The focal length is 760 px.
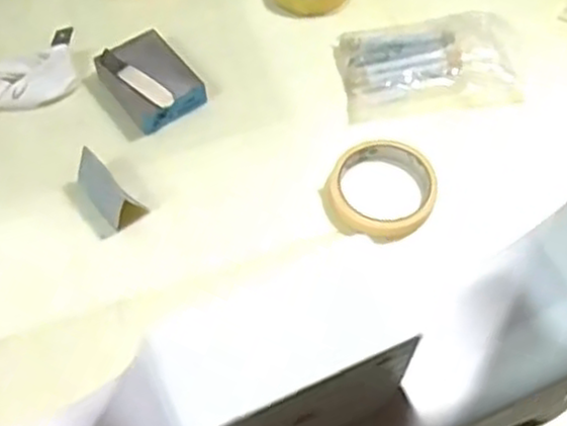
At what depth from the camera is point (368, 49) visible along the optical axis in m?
0.742

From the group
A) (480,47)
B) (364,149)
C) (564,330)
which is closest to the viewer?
(564,330)

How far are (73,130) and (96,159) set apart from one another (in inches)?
2.31

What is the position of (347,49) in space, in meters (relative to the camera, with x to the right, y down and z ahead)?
(0.061, -0.158, 0.747)

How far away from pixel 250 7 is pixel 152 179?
23.7 centimetres

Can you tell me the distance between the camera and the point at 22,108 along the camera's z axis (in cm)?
71.2

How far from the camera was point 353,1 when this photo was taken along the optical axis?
0.790 meters

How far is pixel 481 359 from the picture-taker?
0.226 m

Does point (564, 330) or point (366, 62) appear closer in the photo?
point (564, 330)

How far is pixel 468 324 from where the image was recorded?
0.228 metres

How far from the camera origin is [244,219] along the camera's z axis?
65.9 cm

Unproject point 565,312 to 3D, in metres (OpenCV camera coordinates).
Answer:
(0.083, 0.029, 0.226)

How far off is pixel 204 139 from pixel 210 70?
0.087m

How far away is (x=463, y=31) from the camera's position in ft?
2.487

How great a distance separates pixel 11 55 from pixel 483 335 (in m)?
0.627

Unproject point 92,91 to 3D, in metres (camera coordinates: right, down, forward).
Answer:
(-0.183, -0.116, 0.726)

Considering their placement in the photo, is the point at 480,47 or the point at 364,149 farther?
the point at 480,47

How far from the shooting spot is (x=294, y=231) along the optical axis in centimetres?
65.0

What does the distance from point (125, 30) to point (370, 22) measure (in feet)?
0.819

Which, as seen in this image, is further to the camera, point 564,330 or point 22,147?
point 22,147

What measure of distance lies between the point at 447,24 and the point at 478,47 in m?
0.044

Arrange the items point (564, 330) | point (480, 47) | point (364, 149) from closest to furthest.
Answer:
point (564, 330) → point (364, 149) → point (480, 47)

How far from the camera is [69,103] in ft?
2.358
